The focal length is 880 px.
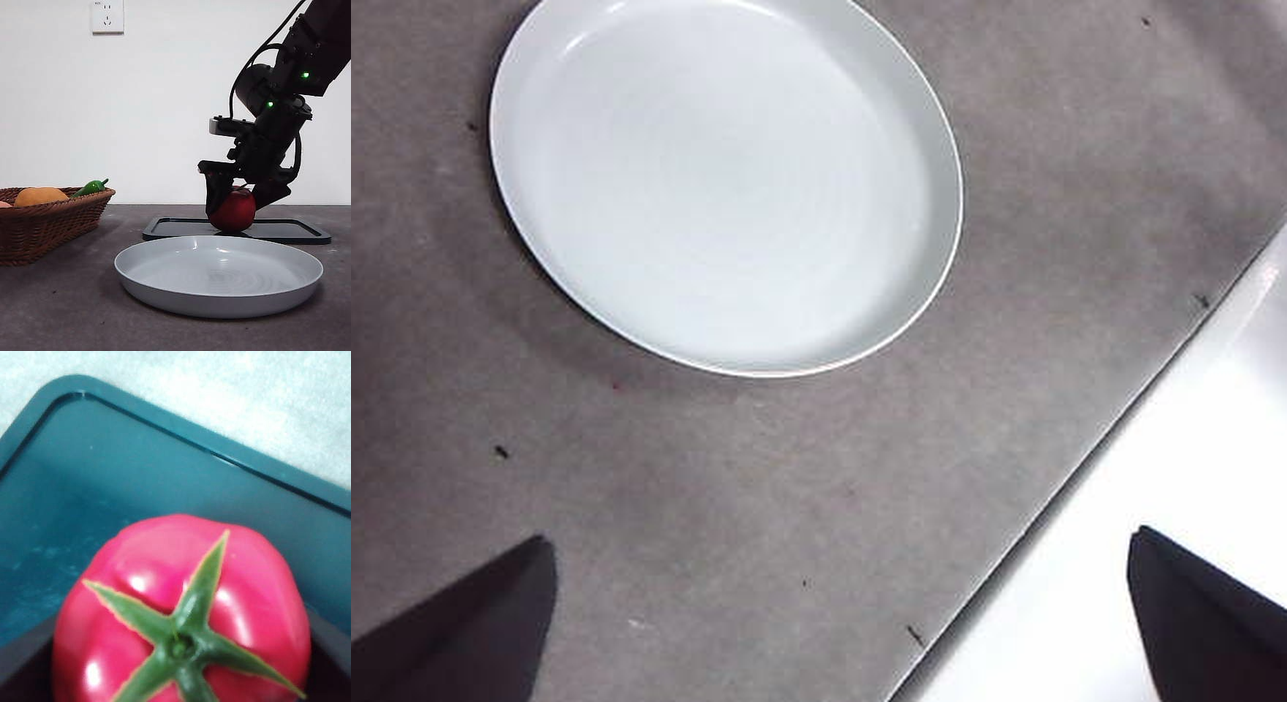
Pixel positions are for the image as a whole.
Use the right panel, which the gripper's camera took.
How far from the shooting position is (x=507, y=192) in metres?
0.312

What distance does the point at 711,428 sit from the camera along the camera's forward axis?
325 millimetres

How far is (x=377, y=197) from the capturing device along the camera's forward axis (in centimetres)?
31.2

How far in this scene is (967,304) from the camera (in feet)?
1.245

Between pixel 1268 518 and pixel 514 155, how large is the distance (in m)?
0.353

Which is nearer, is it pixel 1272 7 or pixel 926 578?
pixel 926 578

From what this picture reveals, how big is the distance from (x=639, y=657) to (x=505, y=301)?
0.131 m

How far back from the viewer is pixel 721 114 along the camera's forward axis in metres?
0.365

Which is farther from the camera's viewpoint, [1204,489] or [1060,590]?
[1204,489]

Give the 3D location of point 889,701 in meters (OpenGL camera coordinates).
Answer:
(0.025, -0.125, -0.315)

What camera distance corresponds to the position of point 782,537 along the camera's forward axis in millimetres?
321

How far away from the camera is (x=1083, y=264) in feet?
1.337

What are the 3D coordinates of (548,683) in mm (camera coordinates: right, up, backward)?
(-85, -104, -282)

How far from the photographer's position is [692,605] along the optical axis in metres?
0.303

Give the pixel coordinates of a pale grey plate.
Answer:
(725,158)

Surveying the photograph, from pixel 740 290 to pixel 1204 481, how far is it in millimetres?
224

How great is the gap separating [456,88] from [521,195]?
53mm

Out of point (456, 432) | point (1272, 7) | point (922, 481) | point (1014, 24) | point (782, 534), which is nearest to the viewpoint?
point (456, 432)
